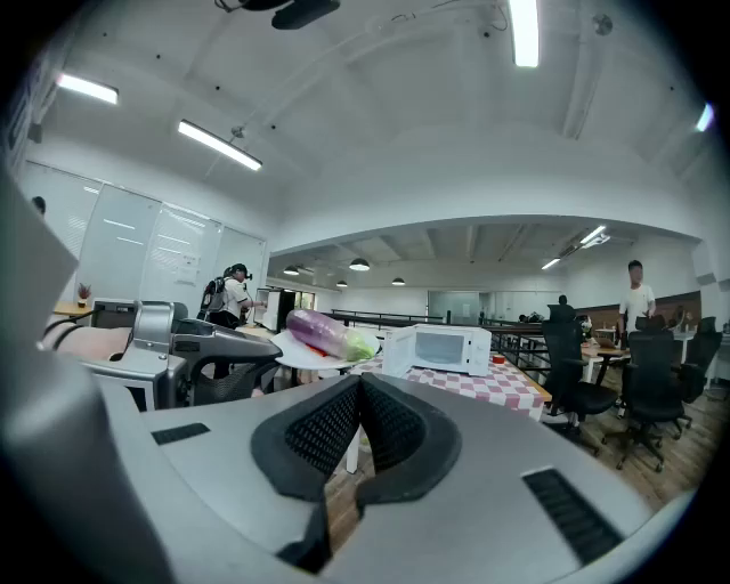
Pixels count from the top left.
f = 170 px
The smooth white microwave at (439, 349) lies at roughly 3.0 feet from the camera.
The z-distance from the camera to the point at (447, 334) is 2.9 feet.
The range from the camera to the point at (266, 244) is 10.3 feet.
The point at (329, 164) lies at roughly 9.4 feet from the camera.
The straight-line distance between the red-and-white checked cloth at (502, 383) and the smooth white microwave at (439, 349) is 1.3 feet.
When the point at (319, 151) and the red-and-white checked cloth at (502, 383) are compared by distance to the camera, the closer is the red-and-white checked cloth at (502, 383).
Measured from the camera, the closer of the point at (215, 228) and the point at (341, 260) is the point at (215, 228).
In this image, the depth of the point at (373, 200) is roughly 7.4 feet.
